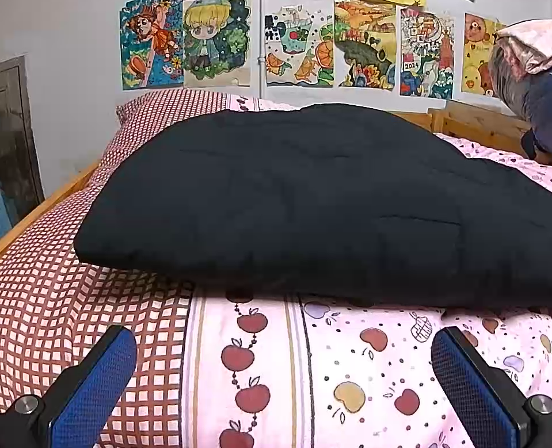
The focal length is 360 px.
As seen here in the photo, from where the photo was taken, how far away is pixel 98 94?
1.208m

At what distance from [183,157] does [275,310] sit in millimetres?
133

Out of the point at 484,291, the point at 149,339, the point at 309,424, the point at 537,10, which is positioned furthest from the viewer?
the point at 537,10

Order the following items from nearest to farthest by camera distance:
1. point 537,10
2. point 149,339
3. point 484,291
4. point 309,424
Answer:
point 309,424
point 149,339
point 484,291
point 537,10

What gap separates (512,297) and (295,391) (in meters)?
0.198

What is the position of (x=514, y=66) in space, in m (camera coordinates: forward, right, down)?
(0.714, 0.625, -0.417)

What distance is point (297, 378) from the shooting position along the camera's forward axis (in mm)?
194

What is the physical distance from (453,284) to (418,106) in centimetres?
129.1

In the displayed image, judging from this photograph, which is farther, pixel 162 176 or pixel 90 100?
pixel 90 100

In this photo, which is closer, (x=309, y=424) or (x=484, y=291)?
(x=309, y=424)

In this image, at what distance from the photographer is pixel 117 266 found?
0.214 m

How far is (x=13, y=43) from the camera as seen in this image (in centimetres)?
105.3

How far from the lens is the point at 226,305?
9.09 inches

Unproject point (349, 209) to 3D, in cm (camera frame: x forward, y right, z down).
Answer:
(22.8, 4.7, -0.9)

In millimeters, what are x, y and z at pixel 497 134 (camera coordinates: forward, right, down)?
(962, 713, -291)

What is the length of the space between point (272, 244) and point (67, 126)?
4.602 feet

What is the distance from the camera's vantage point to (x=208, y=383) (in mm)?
188

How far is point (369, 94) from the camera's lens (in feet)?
4.245

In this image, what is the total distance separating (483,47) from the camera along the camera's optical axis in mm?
1216

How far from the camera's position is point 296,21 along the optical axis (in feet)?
3.794

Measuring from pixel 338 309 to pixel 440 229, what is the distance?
9.2 centimetres

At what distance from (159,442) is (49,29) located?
1531 millimetres
